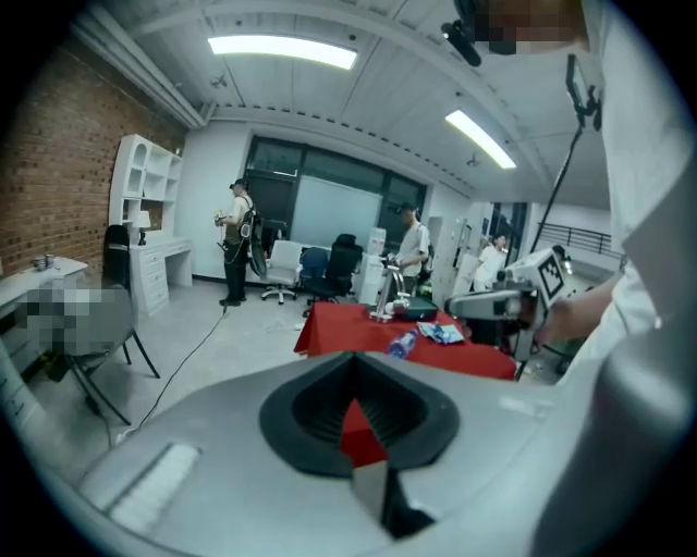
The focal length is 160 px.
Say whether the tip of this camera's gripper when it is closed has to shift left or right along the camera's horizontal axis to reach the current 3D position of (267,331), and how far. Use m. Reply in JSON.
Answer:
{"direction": "left", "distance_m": 0.866}

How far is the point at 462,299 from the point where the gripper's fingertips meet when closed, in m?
0.163

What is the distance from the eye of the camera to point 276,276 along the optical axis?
213.1 cm

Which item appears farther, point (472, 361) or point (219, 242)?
point (219, 242)

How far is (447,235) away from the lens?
281.7cm

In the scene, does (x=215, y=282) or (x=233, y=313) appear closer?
(x=233, y=313)

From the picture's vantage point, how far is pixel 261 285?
99.90 inches

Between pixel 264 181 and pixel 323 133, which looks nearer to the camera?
pixel 323 133

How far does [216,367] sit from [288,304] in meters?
1.307

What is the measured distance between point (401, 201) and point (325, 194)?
1585mm

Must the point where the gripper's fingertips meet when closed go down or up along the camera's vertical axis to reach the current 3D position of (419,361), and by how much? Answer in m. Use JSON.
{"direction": "down", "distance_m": 0.246}

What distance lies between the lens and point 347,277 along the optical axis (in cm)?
193.2

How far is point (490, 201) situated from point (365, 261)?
3213 millimetres

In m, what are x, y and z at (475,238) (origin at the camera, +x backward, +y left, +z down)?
(-3.145, -2.854, -0.766)

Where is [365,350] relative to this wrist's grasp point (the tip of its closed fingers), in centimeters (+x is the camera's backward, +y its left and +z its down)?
(-39.5, -4.5, 20.3)

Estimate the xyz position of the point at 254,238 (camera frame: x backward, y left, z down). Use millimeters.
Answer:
(-1884, 1196, -428)

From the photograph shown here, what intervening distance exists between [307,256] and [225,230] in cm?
125.4

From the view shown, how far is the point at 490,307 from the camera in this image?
0.175m

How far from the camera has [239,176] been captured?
205.1 cm

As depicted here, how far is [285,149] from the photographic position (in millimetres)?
2360

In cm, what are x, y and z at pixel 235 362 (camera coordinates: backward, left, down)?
(-106.9, 91.1, 72.9)

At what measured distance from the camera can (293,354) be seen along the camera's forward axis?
1.352m

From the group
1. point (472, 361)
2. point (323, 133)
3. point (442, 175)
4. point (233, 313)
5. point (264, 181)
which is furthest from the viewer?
point (442, 175)

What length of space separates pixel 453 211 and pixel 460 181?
721mm

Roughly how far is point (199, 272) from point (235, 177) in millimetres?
1612

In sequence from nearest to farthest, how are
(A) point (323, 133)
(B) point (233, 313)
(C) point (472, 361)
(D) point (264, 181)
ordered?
1. (C) point (472, 361)
2. (B) point (233, 313)
3. (A) point (323, 133)
4. (D) point (264, 181)

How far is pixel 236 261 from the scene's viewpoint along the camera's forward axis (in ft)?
5.871
